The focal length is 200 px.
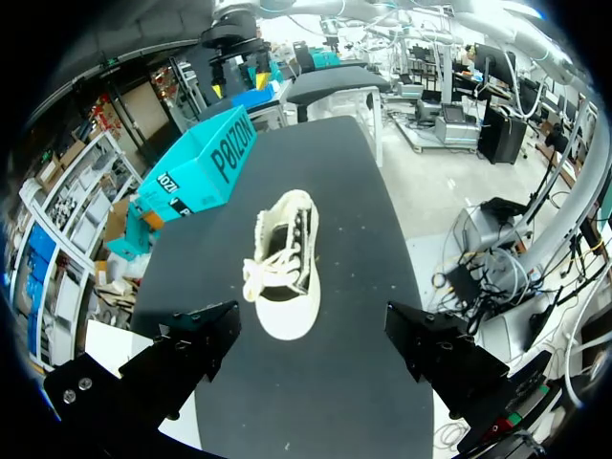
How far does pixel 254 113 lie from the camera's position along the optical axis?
1.249 meters

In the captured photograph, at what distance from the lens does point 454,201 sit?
3.852ft

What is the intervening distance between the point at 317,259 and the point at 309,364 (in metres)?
0.176

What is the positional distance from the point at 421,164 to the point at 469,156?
0.635 meters

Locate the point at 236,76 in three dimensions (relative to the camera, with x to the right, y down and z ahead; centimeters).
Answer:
(-65.5, -139.4, 127.7)

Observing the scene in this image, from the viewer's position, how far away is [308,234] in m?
0.315

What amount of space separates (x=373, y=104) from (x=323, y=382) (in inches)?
58.52

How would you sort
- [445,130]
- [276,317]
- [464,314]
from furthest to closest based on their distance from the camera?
[445,130] > [464,314] > [276,317]

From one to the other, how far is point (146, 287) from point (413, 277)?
63.4cm

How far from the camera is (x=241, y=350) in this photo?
27.7cm

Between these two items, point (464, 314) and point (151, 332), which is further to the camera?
point (464, 314)

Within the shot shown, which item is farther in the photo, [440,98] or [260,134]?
[440,98]

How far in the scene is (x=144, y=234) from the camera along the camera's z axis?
138.4 cm

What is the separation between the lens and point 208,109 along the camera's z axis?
1358 millimetres

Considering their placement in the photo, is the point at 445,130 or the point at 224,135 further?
the point at 445,130

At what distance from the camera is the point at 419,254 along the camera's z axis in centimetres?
95.6

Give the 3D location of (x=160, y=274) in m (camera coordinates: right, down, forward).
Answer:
(-0.402, 0.107, 0.421)

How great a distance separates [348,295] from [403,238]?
14.0 centimetres

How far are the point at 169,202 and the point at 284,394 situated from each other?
1.839ft

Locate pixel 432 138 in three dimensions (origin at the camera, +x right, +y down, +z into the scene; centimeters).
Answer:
(118.2, -94.0, 154.7)

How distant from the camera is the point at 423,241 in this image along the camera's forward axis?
992mm

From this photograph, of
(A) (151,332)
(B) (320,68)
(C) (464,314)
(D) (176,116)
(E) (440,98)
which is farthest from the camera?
(D) (176,116)

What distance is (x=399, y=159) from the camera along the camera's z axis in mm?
1553
